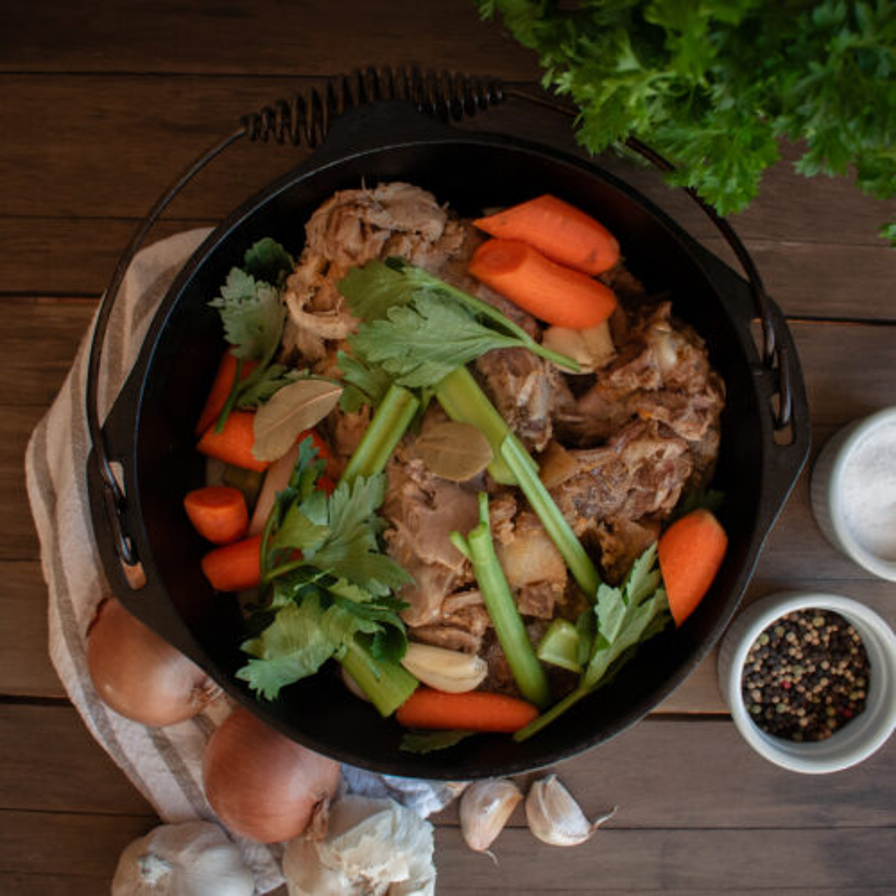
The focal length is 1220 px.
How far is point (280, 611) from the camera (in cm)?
53.9
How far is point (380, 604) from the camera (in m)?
0.542
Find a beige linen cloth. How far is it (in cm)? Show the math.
Pixel: (85, 579)
Endpoints: (85, 337), (262, 891)
Span in pixels = sqrt((262 - 85)^2 + (891 - 337)^2) = 582 px
True span ≈ 29.6 cm
Distance from the camera = focal length * true span / span in pixels = 1220 * 29.6 / 582 = 62.0 cm
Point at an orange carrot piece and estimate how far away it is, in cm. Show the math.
Pixel: (542, 285)
Endpoints: (473, 253), (610, 314)
Span in pixels = sqrt((610 - 473)^2 + (314 - 253)^2) = 150 px
True span ≈ 6.9 cm
Distance from the camera = focal length * true span / span in pixels = 1220 * 6.9 / 150 = 56.1 cm
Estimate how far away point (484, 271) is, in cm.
55.8
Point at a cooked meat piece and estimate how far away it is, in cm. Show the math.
Pixel: (357, 246)
Endpoints: (284, 334), (430, 194)
Span in pixels = sqrt((430 - 284)^2 + (334 - 194)^2) = 202 px
True span ≈ 9.3 cm
Distance from the camera = focal length * true span / span in pixels = 1220 * 9.3 / 202 = 56.2 cm
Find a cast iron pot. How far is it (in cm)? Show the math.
Pixel: (470, 190)
Endpoints: (94, 518), (792, 346)
Span in pixels = sqrt((792 - 94)^2 + (518 - 346)^2) = 719 px
True span ≈ 32.8 cm
Distance from the camera = focal length * true span / span in pixels = 1220 * 32.8 / 719 = 55.7 cm
